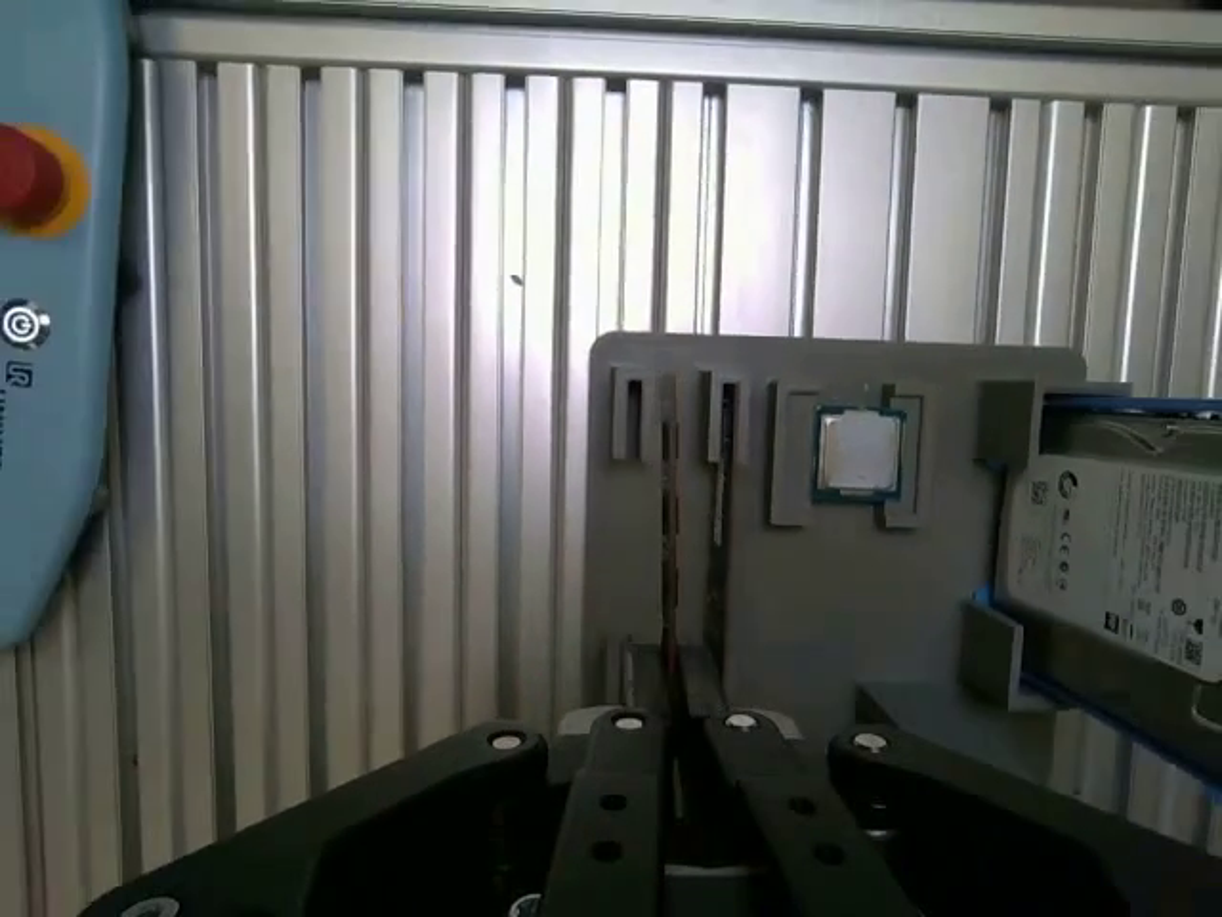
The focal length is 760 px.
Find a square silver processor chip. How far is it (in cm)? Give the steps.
Location: (860, 440)
Endpoints: (856, 494), (861, 410)
Size in the image = √((861 − 856)² + (494 − 410)²) = 84 px
Actual size ≈ 3.3 cm
Depth = focal length × actual size ÷ size in the image = 760 × 3.3 ÷ 84 = 29.9 cm
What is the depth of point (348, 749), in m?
0.318
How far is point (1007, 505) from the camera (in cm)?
30.4
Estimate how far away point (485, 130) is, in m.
0.297
